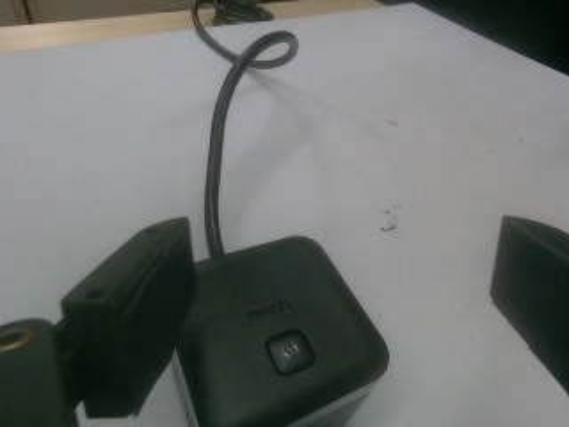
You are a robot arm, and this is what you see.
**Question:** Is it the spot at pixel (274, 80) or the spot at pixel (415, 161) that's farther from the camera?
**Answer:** the spot at pixel (274, 80)

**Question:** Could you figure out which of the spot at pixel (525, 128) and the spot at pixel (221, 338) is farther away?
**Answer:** the spot at pixel (525, 128)

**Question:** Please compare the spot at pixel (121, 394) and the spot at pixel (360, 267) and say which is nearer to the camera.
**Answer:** the spot at pixel (121, 394)

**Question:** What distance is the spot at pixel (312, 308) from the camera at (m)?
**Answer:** 0.125 meters

